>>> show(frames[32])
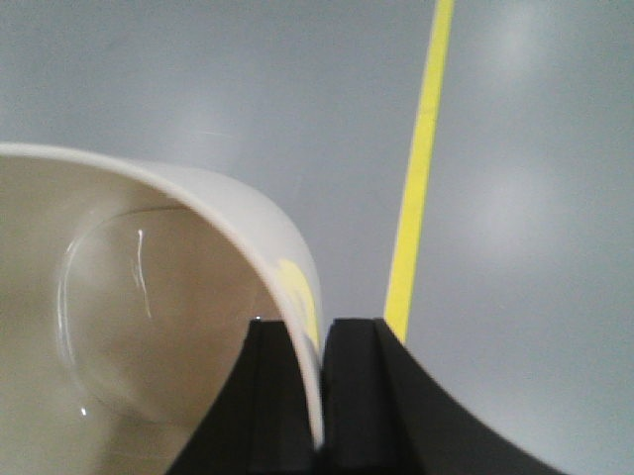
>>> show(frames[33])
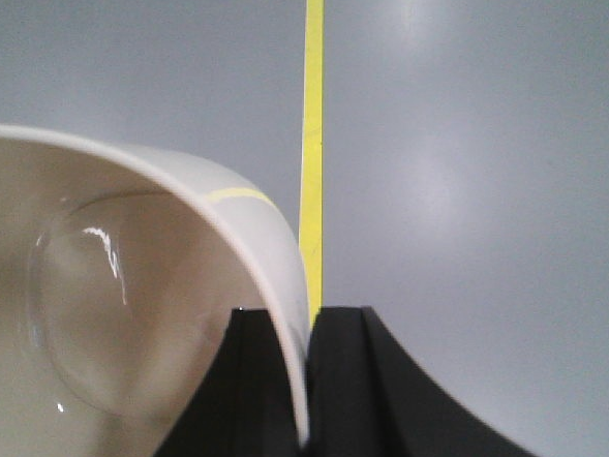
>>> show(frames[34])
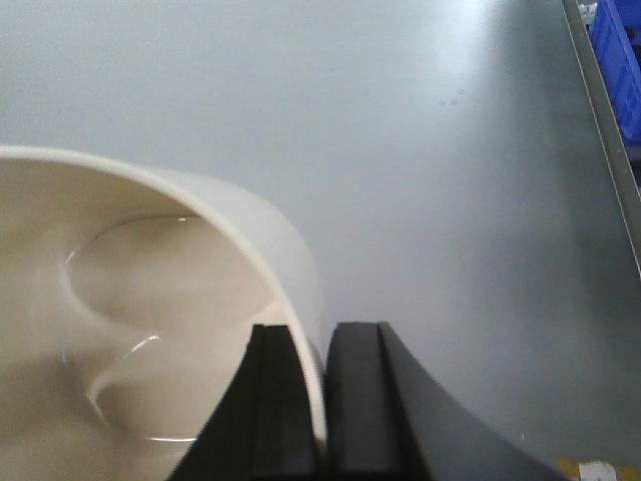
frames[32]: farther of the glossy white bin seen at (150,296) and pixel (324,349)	The glossy white bin seen at (150,296).
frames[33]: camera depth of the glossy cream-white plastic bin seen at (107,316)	19 centimetres.
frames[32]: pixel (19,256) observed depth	16 centimetres.
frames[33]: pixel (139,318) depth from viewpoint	19 centimetres.
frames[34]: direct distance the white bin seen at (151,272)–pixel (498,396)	101 centimetres.
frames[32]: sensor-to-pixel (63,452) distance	17 centimetres.
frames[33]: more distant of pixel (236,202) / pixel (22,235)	Pixel (22,235).
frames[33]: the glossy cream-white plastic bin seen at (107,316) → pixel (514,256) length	118 centimetres.
